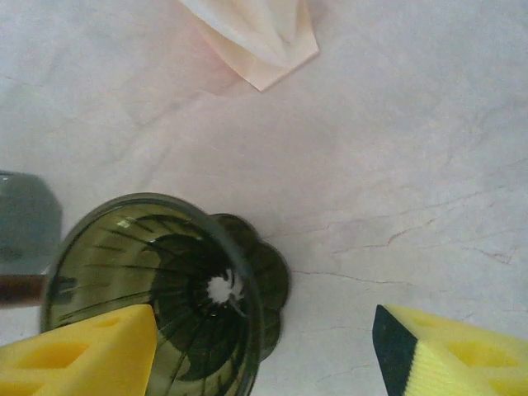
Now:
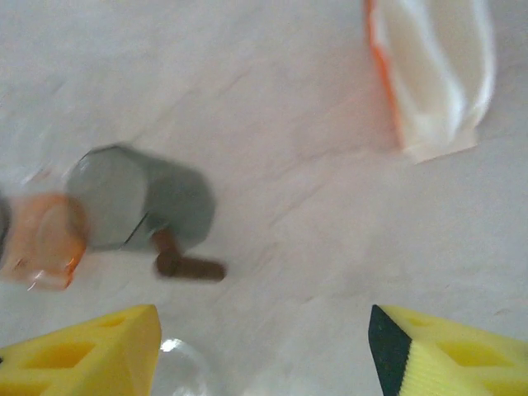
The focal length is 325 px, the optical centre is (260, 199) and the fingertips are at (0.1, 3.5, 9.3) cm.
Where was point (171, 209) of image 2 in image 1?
out of view
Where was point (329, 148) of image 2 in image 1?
[168, 105]
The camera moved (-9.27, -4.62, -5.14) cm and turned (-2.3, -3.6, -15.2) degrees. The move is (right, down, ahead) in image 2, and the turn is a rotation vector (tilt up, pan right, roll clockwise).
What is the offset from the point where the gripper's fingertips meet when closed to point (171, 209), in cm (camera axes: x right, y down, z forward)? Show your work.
Match in image 1: out of view, so can't triangulate
Depth ~ 25.2 cm
Right of the camera = (x - centre x) * depth / focal length = (171 - 260) * 25.2 / 325 = -6.9 cm
Down from the camera = (y - centre y) * depth / focal length = (209 - 199) * 25.2 / 325 = 0.8 cm
Offset = (right, down, depth) - fingertips = (-6.9, 0.8, 25.2) - (0.1, 3.5, 9.3) = (-7.0, -2.7, 15.9) cm
Would closing now pinch that exact spot? no
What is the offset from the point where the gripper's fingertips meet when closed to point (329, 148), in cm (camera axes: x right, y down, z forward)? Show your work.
Match in image 1: (168, 105)
Lens distortion: small
Without the rotation = (168, 105) rotated by (2.3, 3.6, 15.2) degrees = (218, 74)
Parallax in x = 218 - 329 = -111 px
Pixels from centre = 218 - 260 = -42 px
Depth = (focal length * move right - pixels from centre * move ahead) / parallax = (325 * (-9.27) - (-42) * (-5.14)) / (-111) = (-3012.75 - 215.88) / (-111) = -3228.63 / (-111) = 29.1 cm
Right of the camera = (x - centre x) * depth / focal length = (329 - 260) * 29.1 / 325 = 6.2 cm
Down from the camera = (y - centre y) * depth / focal length = (148 - 199) * 29.1 / 325 = -4.6 cm
Offset = (right, down, depth) - fingertips = (6.2, -4.6, 29.1) - (0.1, 3.5, 9.3) = (6.1, -8.1, 19.8) cm
Would closing now pinch that exact spot? no
